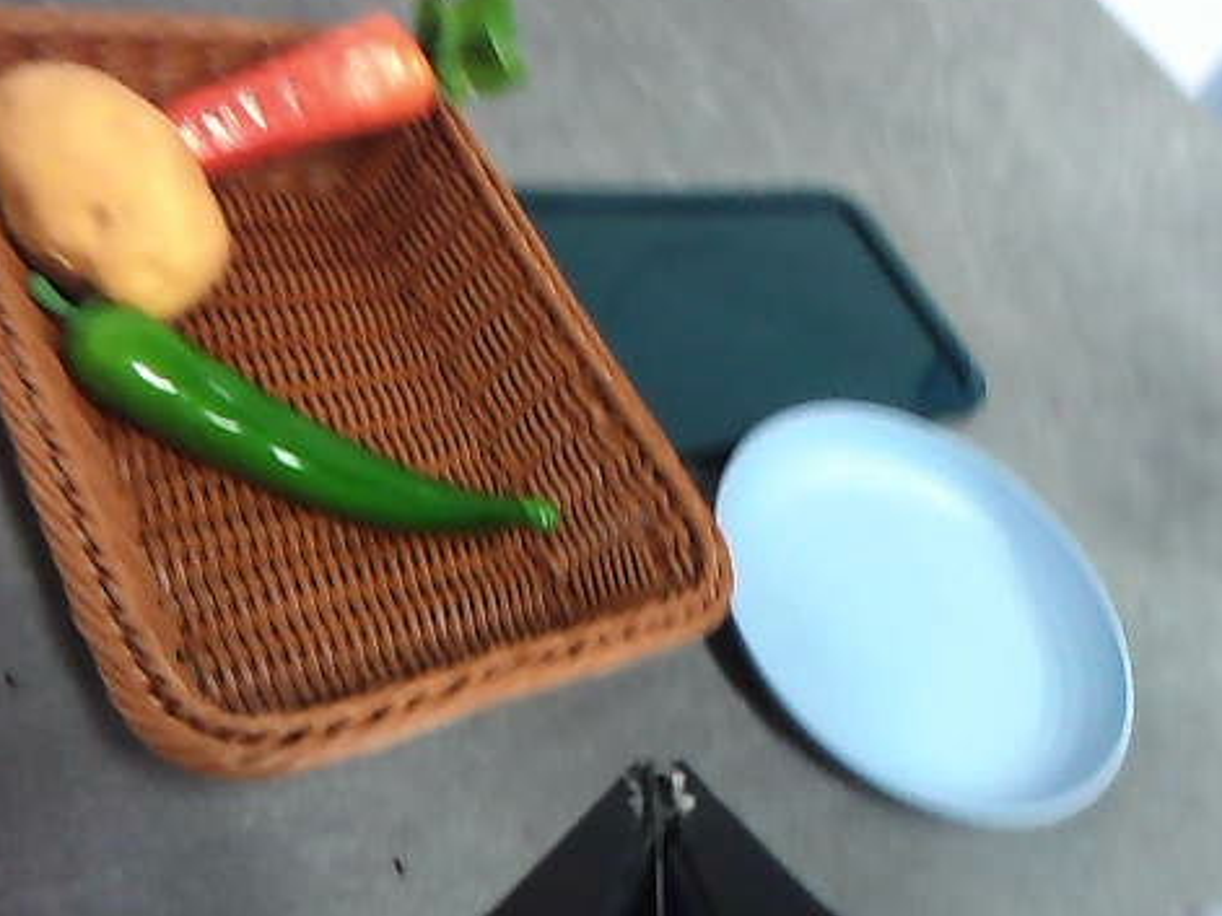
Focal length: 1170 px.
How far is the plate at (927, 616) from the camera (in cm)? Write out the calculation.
Real size ≈ 19.7 cm
Edge pixels: (751, 431), (1091, 802)
Size in pixels = √((1091 − 751)² + (802 − 431)²) = 503 px
Distance from the camera = focal length × real size ÷ size in pixels = 1170 × 19.7 ÷ 503 = 45.8 cm
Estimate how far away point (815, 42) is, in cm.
75.2
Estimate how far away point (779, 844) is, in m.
0.408
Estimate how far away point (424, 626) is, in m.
0.389
